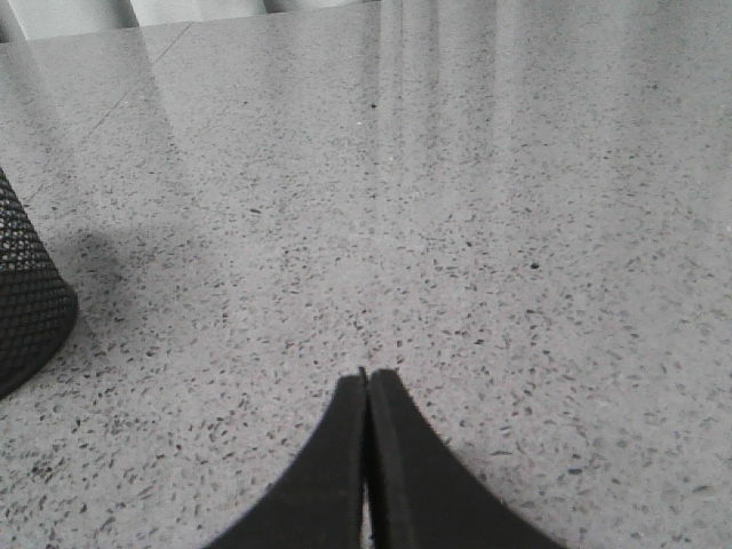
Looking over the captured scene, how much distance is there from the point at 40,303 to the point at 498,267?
162 mm

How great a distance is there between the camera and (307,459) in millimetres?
81

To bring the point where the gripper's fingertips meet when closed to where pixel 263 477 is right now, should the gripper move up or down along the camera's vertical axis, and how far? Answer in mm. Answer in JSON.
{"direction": "down", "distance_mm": 25}

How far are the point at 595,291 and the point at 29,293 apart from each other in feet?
0.625

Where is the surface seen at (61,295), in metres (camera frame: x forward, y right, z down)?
(0.207, -0.113, 0.012)

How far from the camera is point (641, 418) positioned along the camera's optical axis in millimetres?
152

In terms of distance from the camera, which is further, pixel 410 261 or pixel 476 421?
pixel 410 261

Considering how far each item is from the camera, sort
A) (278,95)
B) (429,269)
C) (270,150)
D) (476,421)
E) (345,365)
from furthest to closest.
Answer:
(278,95)
(270,150)
(429,269)
(345,365)
(476,421)

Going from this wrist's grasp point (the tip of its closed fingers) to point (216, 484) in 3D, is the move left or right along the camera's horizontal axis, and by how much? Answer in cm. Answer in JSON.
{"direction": "left", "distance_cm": 4.1}

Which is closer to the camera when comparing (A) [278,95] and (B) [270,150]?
(B) [270,150]

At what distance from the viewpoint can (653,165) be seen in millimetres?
253

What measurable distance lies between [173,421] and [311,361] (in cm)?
4.4

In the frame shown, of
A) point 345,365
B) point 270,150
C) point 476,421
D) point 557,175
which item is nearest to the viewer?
point 476,421

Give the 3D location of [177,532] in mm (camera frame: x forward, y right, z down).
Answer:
(140, -48, 67)

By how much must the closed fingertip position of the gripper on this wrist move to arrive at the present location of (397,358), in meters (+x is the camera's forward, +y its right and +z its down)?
(0.060, 0.008, -0.001)

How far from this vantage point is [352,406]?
9.6 cm

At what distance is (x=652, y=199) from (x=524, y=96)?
0.124 metres

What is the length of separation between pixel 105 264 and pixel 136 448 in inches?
4.06

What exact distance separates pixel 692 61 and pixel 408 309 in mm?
272

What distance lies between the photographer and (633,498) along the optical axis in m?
0.134

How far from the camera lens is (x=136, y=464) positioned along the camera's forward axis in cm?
15.7

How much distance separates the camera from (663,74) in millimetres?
332

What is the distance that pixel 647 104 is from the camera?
0.302 meters

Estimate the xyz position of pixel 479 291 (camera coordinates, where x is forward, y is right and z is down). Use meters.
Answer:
(0.199, 0.039, 0.010)

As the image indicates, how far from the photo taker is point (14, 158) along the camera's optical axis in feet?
1.106

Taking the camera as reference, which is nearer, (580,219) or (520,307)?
(520,307)

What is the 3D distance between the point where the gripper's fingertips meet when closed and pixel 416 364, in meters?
0.059
